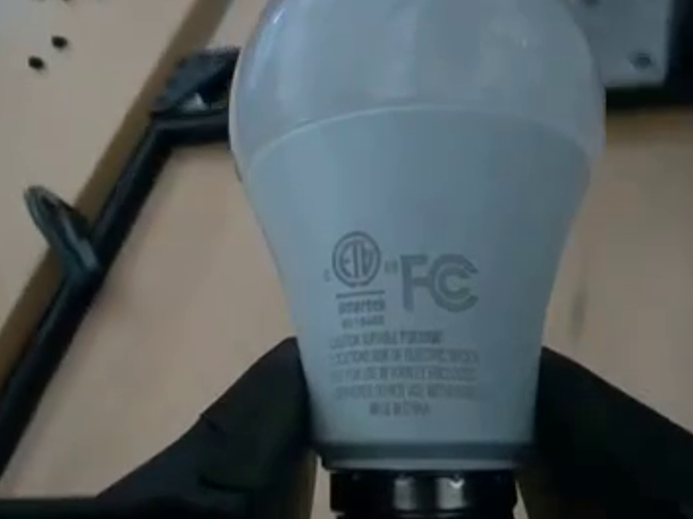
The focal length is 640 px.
sensor-to-pixel (214, 298) distance:
0.37 m
range to pixel (151, 356):
0.37 m
depth order pixel (524, 433) vs pixel (210, 34) - farther:
Pixel (210, 34)
